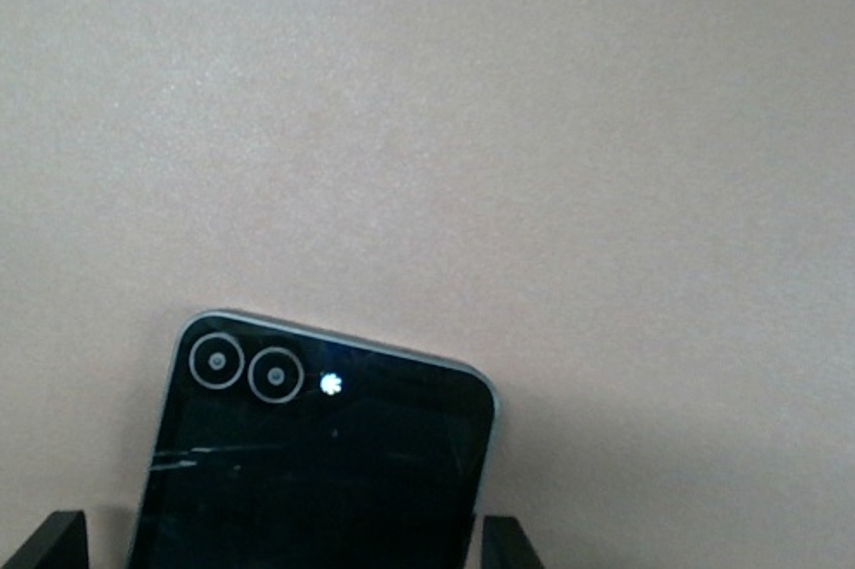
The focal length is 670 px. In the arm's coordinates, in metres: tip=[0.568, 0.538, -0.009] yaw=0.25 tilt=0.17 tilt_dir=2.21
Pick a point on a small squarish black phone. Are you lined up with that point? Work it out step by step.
Small squarish black phone: pixel (305, 512)
Going straight down, the gripper lands at: (290, 531)
Error right in the image ≈ 0.004 m
Error up in the image ≈ 0.008 m
Image right, in the arm's axes = (cos(yaw), sin(yaw)) = (cos(0.25), sin(0.25)) = (0.969, 0.247)
Image up, in the arm's axes = (-sin(yaw), cos(yaw)) = (-0.247, 0.969)
Move = error right * image right + error up * image up = 0.004 * (0.969, 0.247) + 0.008 * (-0.247, 0.969) = (0.002, 0.009) m
Goal = tip + move = (0.568, 0.538) + (0.002, 0.009) = (0.570, 0.547) m
Distance to move = sqrt(0.002^2 + 0.009^2) = 0.009 m
Lined up (within 0.02 m)? 0.009 < 0.02, so yes
